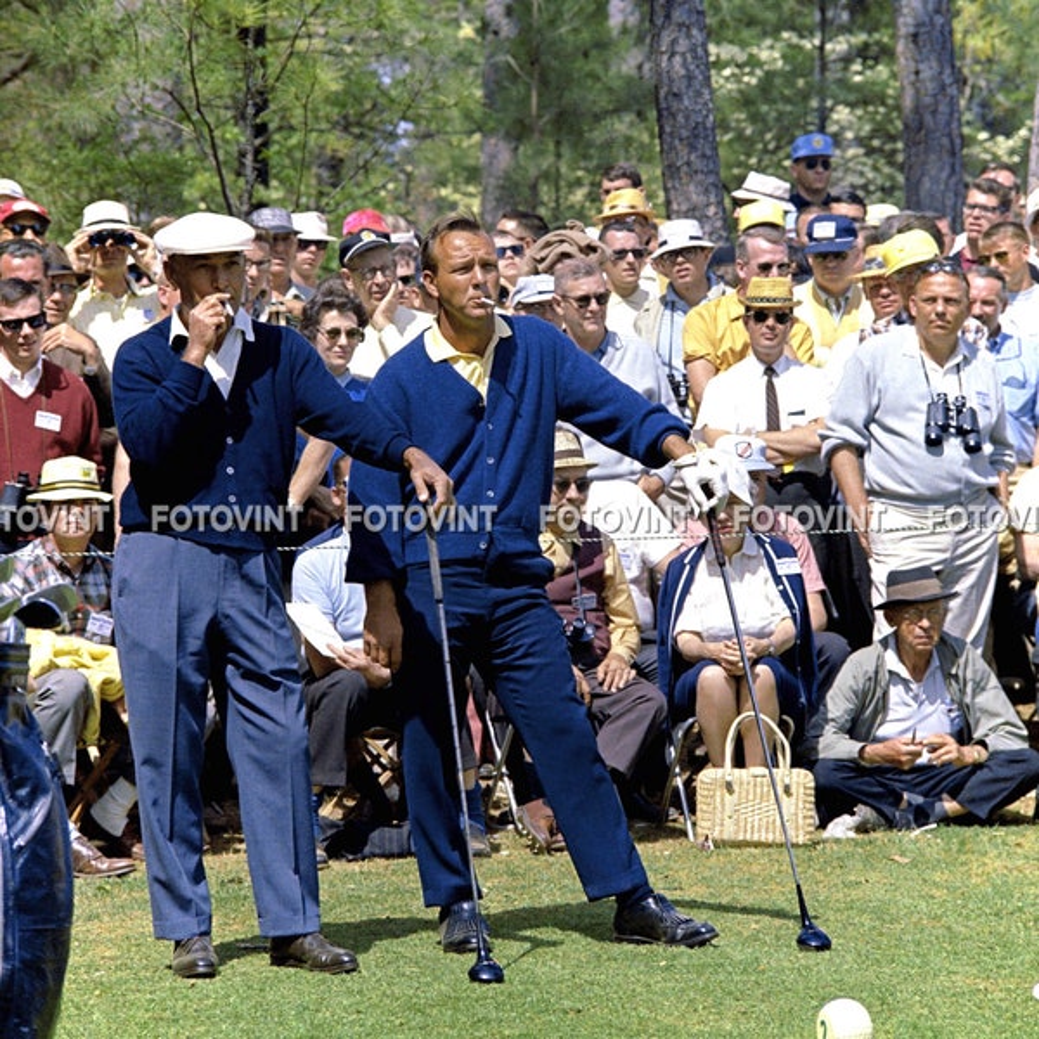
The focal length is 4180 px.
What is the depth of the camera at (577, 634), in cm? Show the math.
Edges: (565, 631), (594, 631)
Real size: about 13.9 cm
Size in the image = 594 - 565 = 29 px
Distance from the camera = focal length * real size / size in the image = 4180 * 13.9 / 29 = 2003.5 cm
